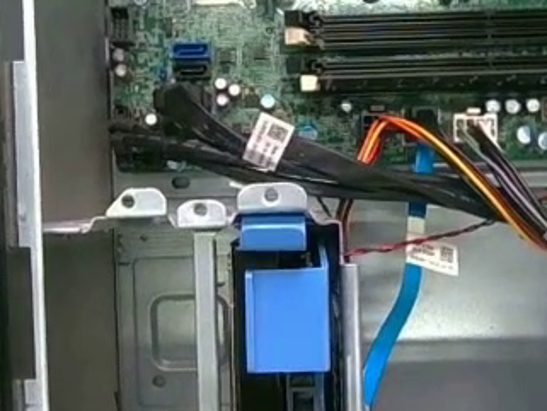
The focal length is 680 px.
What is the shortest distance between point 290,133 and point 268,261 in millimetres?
75

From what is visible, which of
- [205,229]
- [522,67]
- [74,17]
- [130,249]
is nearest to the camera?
[205,229]

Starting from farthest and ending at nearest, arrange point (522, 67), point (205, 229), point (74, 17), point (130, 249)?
1. point (130, 249)
2. point (522, 67)
3. point (74, 17)
4. point (205, 229)

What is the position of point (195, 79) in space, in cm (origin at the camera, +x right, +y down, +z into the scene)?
(-3.5, -5.7, 30.8)

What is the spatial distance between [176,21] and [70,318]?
14.4cm

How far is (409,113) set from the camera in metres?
0.30

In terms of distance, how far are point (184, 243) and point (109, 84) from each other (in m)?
0.08

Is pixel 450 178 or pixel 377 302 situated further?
pixel 377 302

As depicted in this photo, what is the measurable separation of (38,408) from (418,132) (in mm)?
175

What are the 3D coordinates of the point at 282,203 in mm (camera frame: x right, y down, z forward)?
(2, 0, 169)

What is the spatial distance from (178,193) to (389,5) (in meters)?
0.13

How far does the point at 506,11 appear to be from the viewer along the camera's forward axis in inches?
11.91

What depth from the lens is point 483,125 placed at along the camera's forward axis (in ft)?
0.93

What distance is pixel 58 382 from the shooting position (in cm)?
22.3

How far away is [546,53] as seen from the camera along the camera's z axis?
29.9 cm

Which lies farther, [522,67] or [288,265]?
[522,67]

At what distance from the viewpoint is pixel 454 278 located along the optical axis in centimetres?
32.7

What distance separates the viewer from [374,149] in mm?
271

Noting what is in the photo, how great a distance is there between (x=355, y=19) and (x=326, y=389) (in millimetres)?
185

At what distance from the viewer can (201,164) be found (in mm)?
262

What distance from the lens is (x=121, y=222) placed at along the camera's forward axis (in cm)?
17.5

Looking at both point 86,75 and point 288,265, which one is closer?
point 288,265

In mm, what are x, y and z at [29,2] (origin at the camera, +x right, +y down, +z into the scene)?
(-58, -49, 162)
